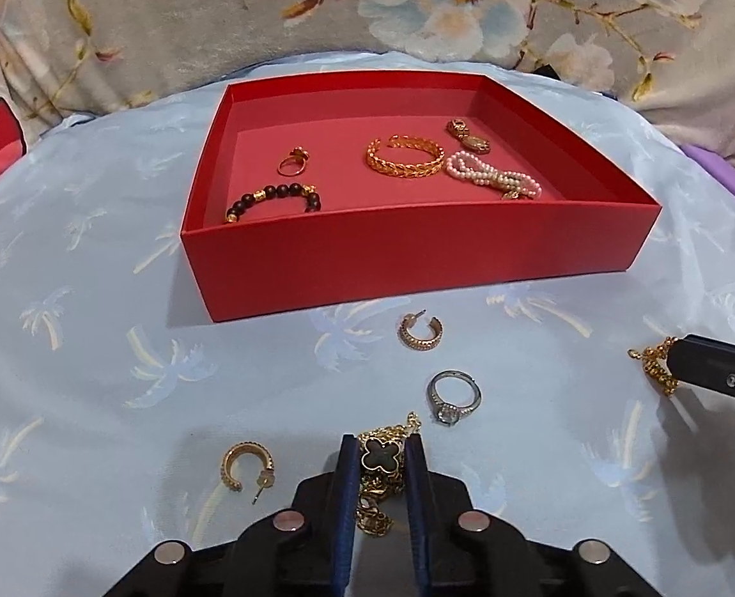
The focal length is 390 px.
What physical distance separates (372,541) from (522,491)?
0.054 m

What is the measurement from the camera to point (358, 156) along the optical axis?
28.4 cm

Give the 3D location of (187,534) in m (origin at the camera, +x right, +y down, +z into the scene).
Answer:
(-0.059, 0.074, 0.100)

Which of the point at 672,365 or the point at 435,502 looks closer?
the point at 435,502

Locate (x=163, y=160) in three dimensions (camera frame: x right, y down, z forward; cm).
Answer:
(-17.2, -12.1, 28.8)

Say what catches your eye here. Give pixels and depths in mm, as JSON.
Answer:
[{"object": "red tray", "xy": [419, 261], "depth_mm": 168}]

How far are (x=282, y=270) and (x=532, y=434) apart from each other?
0.116 meters

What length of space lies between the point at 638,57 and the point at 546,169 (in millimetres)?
417

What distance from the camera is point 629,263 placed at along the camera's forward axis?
20.3 cm

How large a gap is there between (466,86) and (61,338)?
384mm

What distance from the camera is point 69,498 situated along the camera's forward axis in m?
0.101

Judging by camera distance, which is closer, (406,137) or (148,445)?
(148,445)

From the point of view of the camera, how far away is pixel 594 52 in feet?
1.399

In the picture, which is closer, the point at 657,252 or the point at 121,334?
the point at 121,334

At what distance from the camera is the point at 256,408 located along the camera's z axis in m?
0.137

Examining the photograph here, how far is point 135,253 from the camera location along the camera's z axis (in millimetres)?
204

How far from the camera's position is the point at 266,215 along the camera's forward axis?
0.227 m

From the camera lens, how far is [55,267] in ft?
0.647
